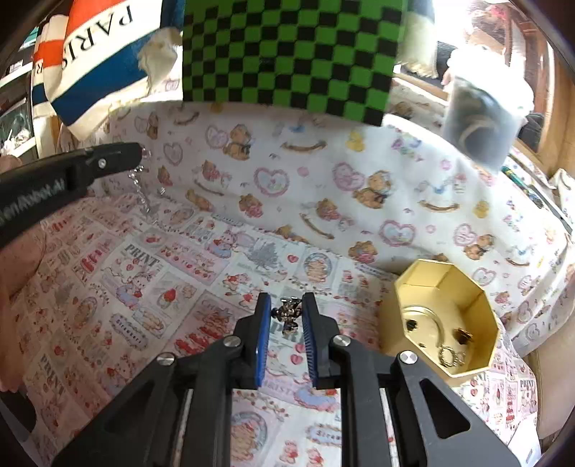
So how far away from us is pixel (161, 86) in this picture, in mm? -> 215
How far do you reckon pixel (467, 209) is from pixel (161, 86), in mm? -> 394
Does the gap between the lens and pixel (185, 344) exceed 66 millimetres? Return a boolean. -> True
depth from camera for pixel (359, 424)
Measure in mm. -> 40
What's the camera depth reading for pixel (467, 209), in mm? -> 147
